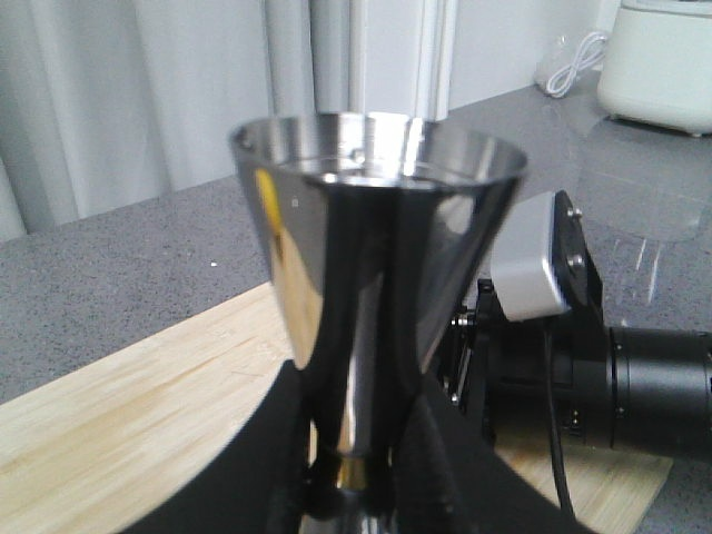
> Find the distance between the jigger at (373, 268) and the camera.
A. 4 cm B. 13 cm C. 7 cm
C
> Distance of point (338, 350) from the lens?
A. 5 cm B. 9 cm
B
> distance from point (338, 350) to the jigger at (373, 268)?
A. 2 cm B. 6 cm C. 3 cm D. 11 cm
A
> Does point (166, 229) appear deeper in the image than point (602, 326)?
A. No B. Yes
B
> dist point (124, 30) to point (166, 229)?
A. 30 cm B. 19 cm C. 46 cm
B
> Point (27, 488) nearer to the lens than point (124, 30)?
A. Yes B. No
A
